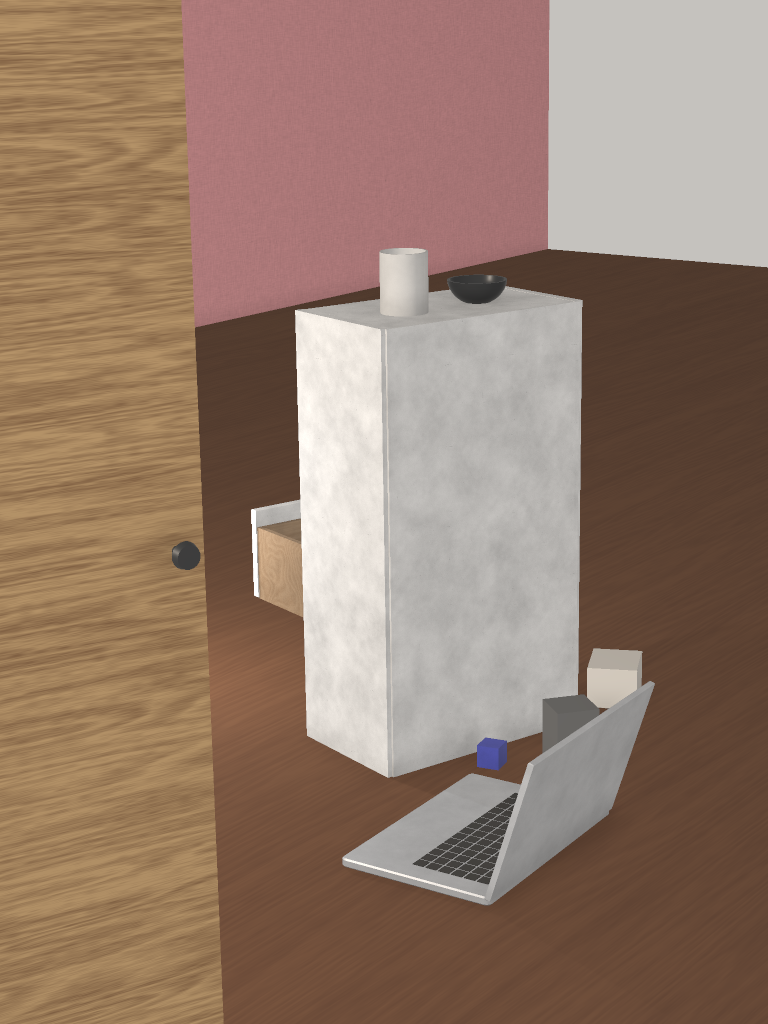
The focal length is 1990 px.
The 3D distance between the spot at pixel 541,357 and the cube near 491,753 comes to 0.57 meters.
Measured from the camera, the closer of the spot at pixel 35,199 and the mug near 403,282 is the spot at pixel 35,199.
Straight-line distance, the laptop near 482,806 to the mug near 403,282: 0.73 meters.
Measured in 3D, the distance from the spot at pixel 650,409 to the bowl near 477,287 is 2.37 meters.
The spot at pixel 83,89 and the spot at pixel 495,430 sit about 1.17 meters from each other.
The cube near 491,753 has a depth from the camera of 2.85 meters.
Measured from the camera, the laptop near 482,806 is 2.70 meters away.
